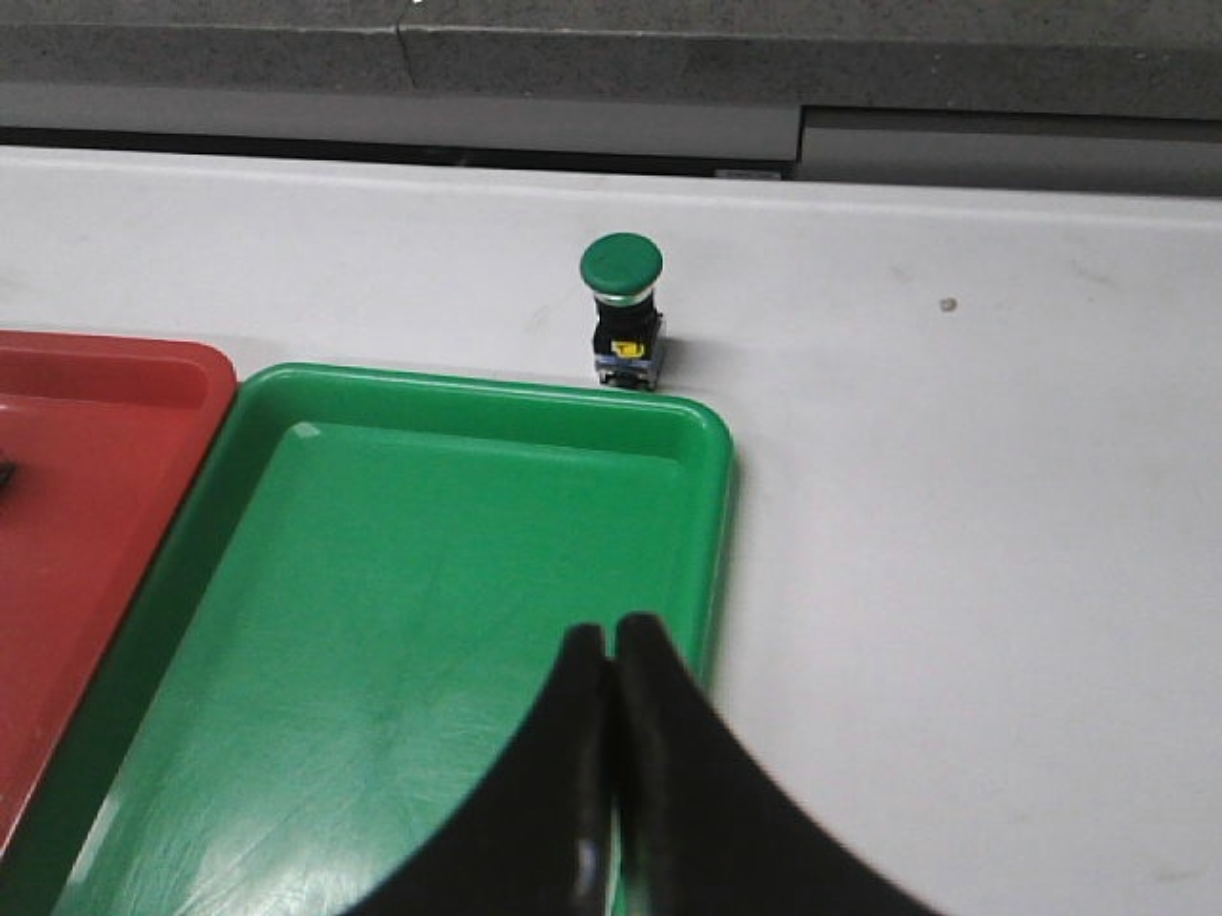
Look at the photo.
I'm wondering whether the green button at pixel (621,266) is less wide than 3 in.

yes

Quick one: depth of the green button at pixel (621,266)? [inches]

roughly 16.8 in

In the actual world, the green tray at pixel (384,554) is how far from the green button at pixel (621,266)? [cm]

roughly 17.2 cm

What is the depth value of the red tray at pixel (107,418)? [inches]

roughly 19.8 in

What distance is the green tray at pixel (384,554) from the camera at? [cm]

roughly 43.7 cm

